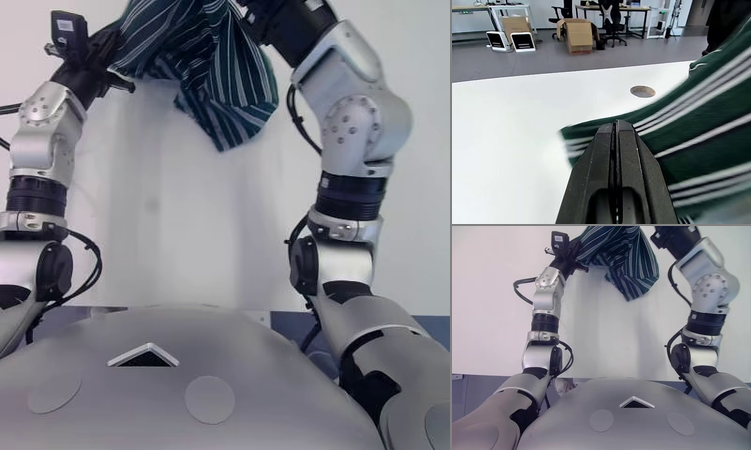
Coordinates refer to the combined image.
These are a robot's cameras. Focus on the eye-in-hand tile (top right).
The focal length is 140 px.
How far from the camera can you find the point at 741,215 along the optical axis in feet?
0.31

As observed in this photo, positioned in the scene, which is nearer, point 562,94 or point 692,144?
point 692,144

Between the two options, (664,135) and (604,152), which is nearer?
(604,152)

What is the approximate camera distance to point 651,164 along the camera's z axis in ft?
0.20

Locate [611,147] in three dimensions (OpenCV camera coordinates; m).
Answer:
(0.003, 0.014, 0.070)

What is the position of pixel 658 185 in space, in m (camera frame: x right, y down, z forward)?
(0.020, 0.025, 0.054)

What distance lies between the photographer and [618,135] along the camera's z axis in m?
0.07

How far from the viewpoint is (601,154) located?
6.4 centimetres

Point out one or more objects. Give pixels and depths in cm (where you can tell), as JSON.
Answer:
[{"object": "round cable port", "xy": [643, 91]}, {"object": "striped cloth", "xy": [704, 140], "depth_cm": 7.6}]

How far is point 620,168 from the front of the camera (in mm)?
59

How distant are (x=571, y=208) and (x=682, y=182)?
62 millimetres

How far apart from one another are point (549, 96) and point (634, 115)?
238 mm

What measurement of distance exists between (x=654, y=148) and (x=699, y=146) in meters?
0.03

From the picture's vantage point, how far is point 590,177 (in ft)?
0.19

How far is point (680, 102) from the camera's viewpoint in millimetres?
90

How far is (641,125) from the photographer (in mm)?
100

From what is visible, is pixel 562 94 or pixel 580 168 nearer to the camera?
pixel 580 168
